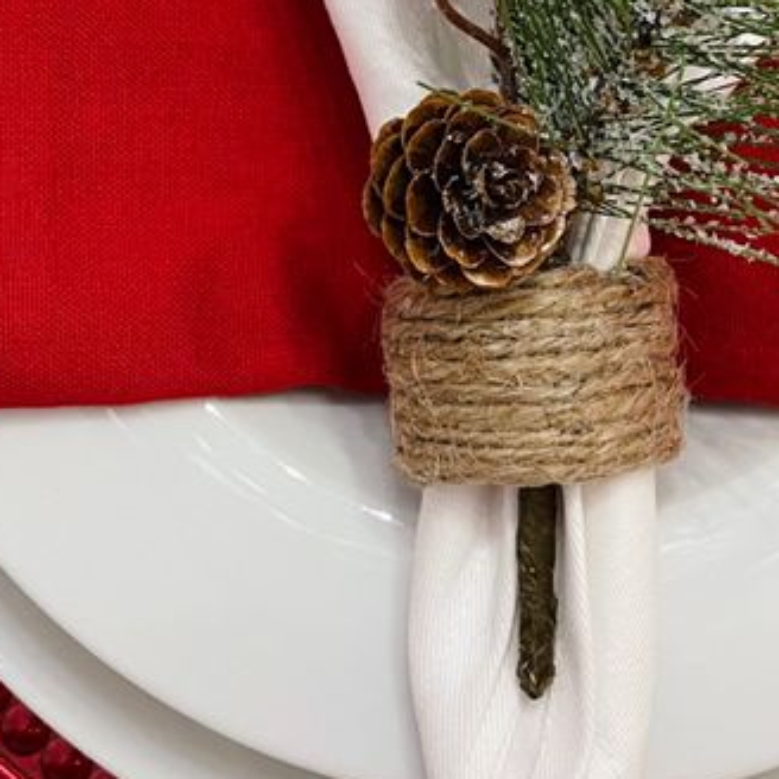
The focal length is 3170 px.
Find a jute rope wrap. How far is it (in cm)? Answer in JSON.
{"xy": [535, 378], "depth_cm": 56.1}
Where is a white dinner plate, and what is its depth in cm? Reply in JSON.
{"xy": [324, 476], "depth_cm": 60.5}
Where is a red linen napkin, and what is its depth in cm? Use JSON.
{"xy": [241, 141], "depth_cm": 60.8}
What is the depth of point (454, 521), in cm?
58.1
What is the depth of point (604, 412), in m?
0.56
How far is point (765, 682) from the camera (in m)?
0.59
